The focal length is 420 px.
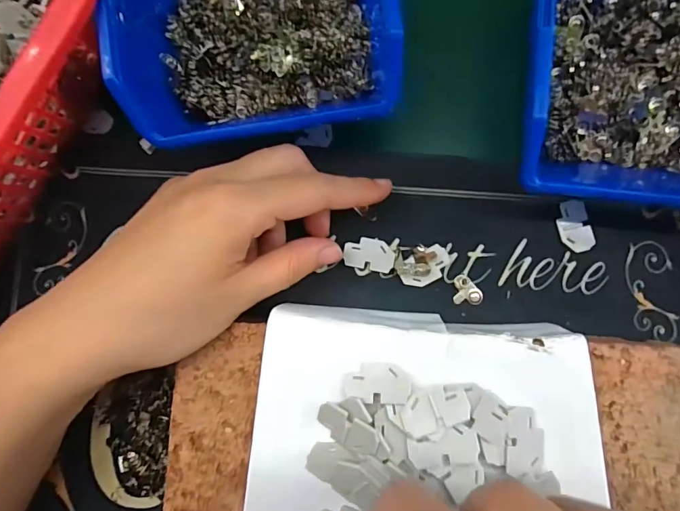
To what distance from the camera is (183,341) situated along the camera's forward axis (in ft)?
0.55

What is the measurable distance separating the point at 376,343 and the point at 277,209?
67mm

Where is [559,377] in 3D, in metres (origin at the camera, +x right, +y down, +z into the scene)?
(0.086, 0.047, 0.160)

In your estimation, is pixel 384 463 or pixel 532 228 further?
pixel 532 228

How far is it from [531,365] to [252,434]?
0.12 metres

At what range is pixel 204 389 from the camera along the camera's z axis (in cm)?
17.9

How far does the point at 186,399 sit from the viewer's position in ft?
0.59

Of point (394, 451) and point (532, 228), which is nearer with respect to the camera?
point (394, 451)

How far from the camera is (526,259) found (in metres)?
0.21

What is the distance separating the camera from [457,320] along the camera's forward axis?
0.690 feet

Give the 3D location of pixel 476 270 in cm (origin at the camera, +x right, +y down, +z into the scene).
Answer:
(7.0, 0.7, 21.3)

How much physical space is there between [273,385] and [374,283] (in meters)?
0.07

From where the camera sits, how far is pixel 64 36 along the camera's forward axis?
0.17m

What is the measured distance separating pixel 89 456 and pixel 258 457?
4.39 inches

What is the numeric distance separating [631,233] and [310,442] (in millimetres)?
185

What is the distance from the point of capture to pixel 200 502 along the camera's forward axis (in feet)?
0.57

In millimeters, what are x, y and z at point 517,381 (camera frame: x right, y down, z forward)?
(70, 50, 163)

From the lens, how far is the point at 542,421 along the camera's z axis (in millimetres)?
161

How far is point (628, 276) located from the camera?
8.07 inches

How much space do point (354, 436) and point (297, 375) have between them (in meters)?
0.03
